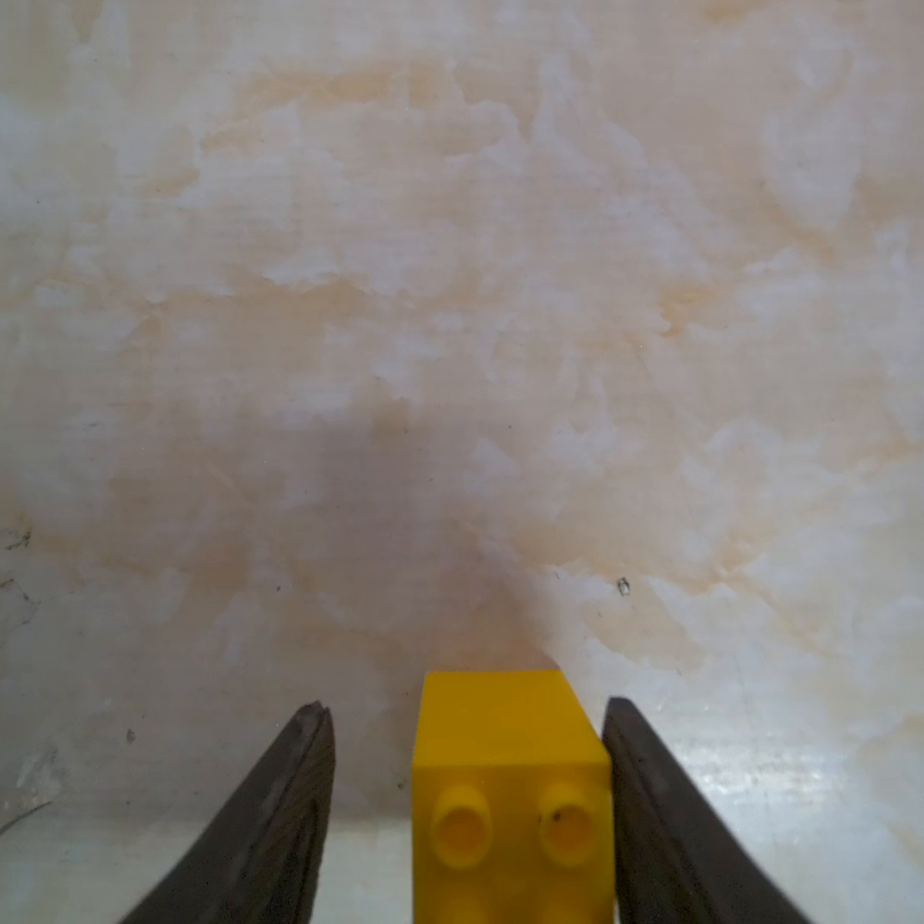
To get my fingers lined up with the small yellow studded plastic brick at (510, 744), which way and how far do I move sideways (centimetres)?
right: 0.8

